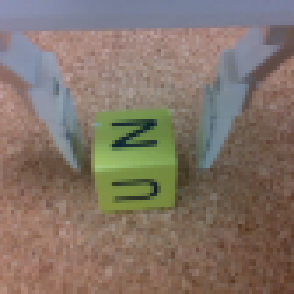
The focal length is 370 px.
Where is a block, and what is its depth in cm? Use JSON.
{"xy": [134, 159], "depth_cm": 15.3}
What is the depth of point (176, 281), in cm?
15.3
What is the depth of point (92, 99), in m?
0.23
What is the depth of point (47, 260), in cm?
16.0
